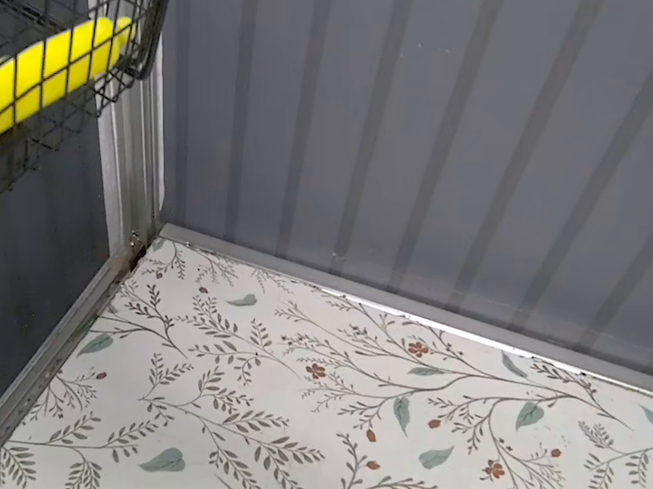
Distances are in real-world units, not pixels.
how far the spot at (540, 313) from the spot at (263, 369)
Answer:
25.9 centimeters
how far the spot at (42, 71) from the spot at (414, 76)
Answer:
36.4 centimeters
how far the spot at (220, 459) from the spot at (406, 394)
Answer:
15.8 centimeters
Pick the nearer of the spot at (220, 459) and the spot at (414, 76).
Answer:
The spot at (220, 459)
How far is the spot at (406, 394) from me, looking through this camera?
Answer:
47.3 centimeters
What is the distance between the camera and the spot at (42, 71)?
Answer:
15.2 centimeters
What's nearer the camera in this picture, the spot at (540, 313) or the spot at (263, 369)?
Answer:
The spot at (263, 369)
If I'm looking through this camera, how far away is the spot at (619, 284)?
Answer:
53.7 centimeters
